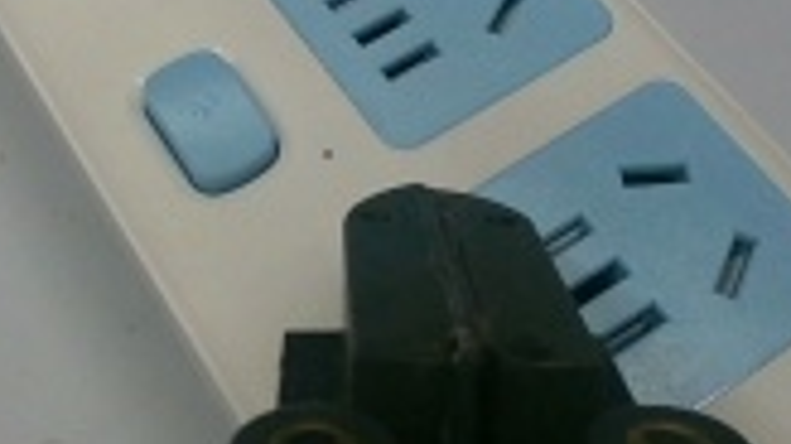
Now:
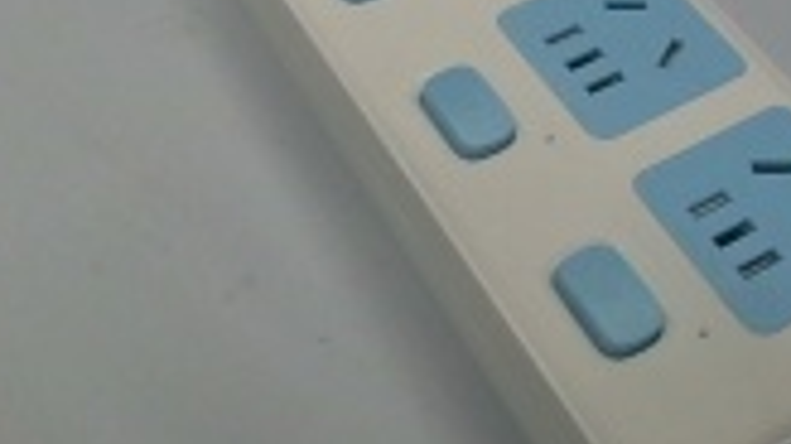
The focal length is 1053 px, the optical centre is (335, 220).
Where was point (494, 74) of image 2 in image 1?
[251, 60]
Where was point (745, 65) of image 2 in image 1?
[612, 21]
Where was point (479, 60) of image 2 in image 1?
[231, 39]
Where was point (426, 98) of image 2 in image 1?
[152, 104]
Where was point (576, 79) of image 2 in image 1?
[368, 58]
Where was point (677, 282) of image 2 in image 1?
hidden
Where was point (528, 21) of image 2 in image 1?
out of view
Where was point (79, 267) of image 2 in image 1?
out of view
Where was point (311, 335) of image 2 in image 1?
[31, 441]
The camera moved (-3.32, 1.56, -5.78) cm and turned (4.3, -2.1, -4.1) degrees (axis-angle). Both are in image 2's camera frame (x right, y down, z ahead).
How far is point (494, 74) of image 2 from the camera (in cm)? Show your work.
Match in image 1: (251, 60)
Lens distortion: small
With the camera's turn undone = (251, 60) rotated by (-4.3, 2.1, 4.1) degrees = (299, 136)
Parallax in x = 299 − 494 = -195 px
Pixels from centre = 299 − 335 = -36 px
Depth = (focal length × move right − pixels from centre × move ahead) / parallax = (1053 × (-3.32) − (-36) × (-5.78)) / (-195) = (-3495.96 − 208.08) / (-195) = -3704.04 / (-195) = 19.0 cm
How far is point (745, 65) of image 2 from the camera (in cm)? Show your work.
Match in image 1: (612, 21)
Lens distortion: small
With the camera's turn undone = (612, 21) rotated by (-4.3, 2.1, 4.1) degrees = (661, 122)
Parallax in x = 661 − 745 = -84 px
Pixels from centre = 661 − 335 = 326 px
Depth = (focal length × move right − pixels from centre × move ahead) / parallax = (1053 × (-3.32) − 326 × (-5.78)) / (-84) = (-3495.96 − (-1884.28)) / (-84) = -1611.68 / (-84) = 19.2 cm
